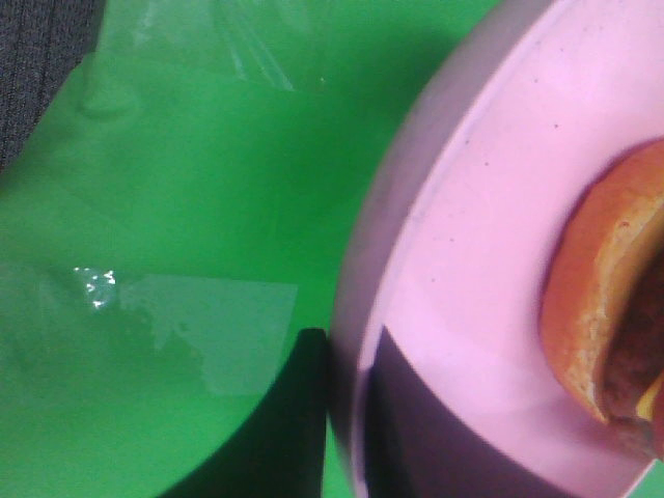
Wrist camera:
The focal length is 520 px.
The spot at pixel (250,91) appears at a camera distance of 202 mm.
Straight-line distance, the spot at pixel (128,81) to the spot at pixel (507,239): 133 mm.
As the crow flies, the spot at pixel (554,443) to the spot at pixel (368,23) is 173 mm.
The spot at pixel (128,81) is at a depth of 177 mm.
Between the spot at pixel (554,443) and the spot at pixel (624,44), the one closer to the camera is the spot at pixel (624,44).
